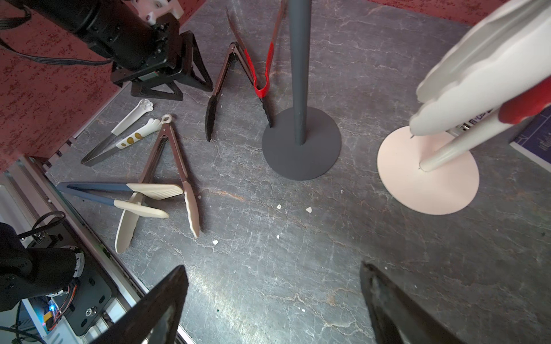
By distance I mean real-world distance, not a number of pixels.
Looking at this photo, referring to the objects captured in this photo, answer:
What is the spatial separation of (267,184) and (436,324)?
28.2 cm

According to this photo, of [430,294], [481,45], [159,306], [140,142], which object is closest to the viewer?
[159,306]

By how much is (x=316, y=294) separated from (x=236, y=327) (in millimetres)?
119

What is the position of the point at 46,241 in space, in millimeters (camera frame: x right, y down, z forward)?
(-394, 119, 338)

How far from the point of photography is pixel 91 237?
350 millimetres

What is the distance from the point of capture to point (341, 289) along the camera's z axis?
0.267m

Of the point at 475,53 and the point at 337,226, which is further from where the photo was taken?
the point at 337,226

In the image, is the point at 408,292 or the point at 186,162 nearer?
the point at 408,292

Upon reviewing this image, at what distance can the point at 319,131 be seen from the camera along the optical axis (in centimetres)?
35.1

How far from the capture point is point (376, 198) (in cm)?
30.2

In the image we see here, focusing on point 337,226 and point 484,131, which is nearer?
point 484,131

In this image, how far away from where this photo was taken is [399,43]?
398 mm

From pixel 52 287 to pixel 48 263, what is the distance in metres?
0.033

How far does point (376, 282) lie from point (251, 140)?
313 millimetres

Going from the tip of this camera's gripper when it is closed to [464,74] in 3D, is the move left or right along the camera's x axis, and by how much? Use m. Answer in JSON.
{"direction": "right", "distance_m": 0.115}

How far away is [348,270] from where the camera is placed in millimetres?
274

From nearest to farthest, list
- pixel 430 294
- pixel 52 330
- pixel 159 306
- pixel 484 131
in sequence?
pixel 159 306, pixel 484 131, pixel 430 294, pixel 52 330

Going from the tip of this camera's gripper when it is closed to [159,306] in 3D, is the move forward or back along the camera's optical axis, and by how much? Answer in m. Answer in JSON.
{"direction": "back", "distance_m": 0.021}

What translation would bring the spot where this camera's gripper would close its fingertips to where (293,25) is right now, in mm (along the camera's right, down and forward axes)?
(18, -166, 71)

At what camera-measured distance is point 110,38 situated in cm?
19.9

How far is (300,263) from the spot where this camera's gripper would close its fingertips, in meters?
0.211

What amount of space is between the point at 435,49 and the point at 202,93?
48.3cm

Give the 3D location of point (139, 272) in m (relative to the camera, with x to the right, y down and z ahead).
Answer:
(-0.216, 0.159, 0.315)

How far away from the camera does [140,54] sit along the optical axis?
0.225 m

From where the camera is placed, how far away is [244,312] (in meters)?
0.274

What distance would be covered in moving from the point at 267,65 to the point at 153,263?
0.393 meters

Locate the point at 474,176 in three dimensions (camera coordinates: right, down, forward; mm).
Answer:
(303, 12, 288)
